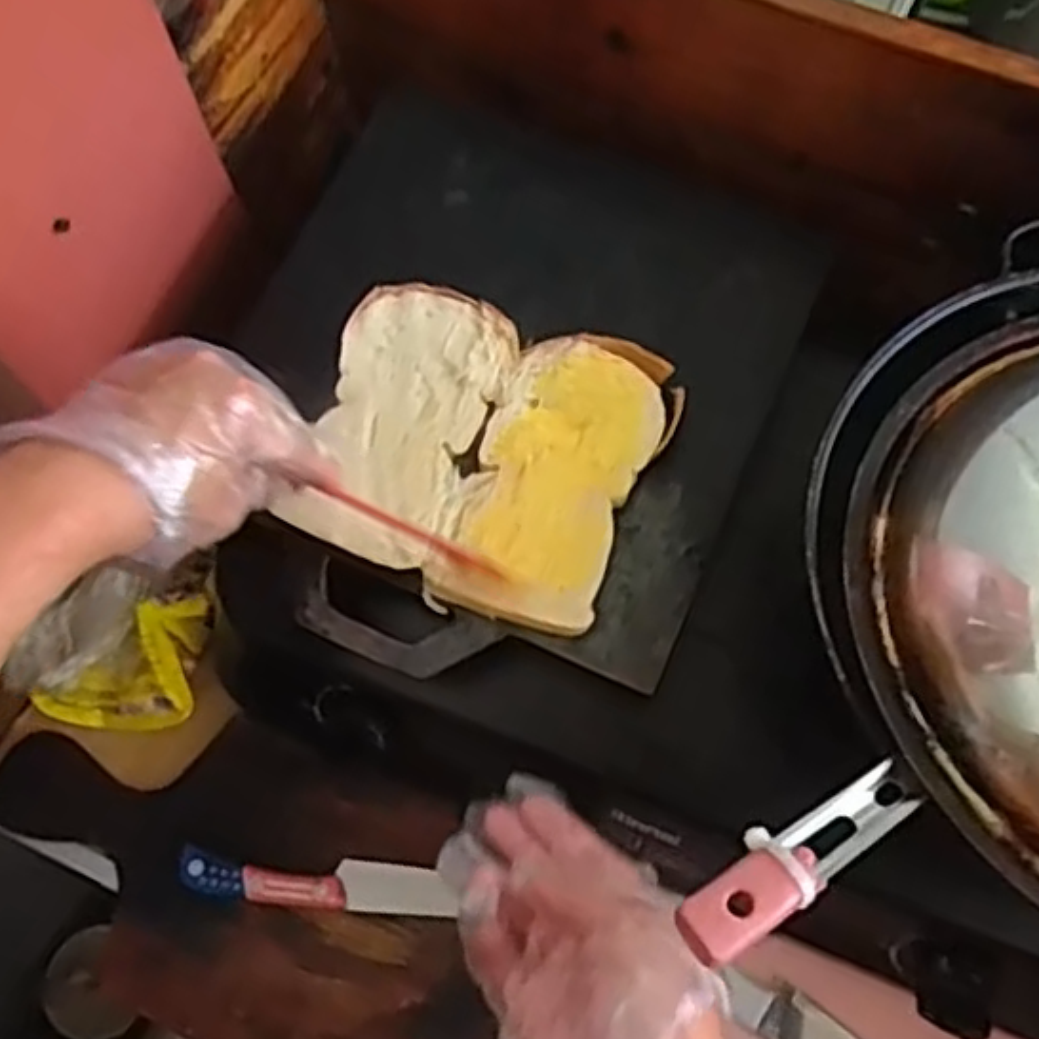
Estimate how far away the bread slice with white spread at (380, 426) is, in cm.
58.3
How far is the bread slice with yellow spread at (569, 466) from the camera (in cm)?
56.7
